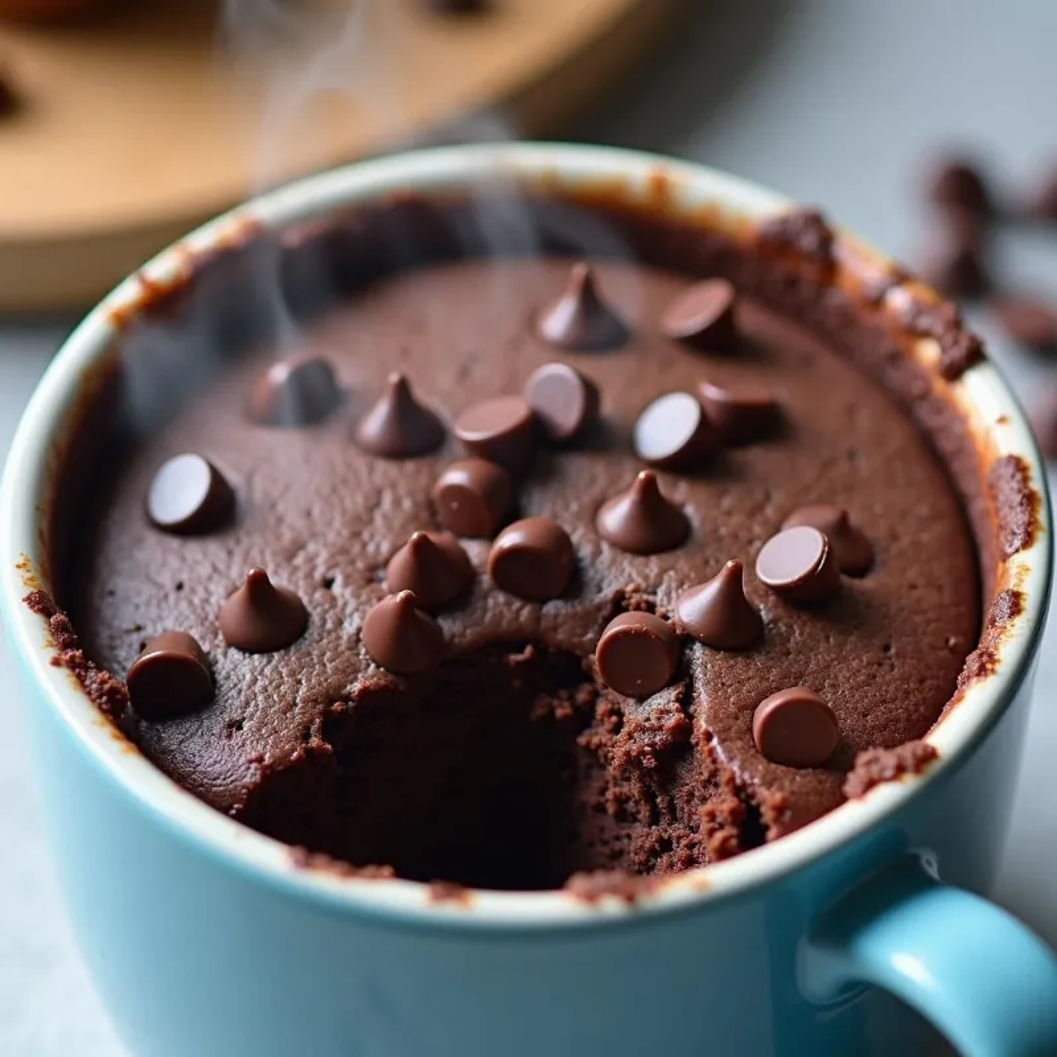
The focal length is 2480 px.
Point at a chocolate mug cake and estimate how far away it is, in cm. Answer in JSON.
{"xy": [529, 538], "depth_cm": 21.4}
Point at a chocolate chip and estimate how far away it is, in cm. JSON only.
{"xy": [169, 677], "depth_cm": 20.6}
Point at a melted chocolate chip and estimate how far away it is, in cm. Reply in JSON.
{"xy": [637, 654], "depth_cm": 21.0}
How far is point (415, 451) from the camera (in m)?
0.226
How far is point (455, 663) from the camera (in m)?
0.215
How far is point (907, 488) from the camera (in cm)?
22.7
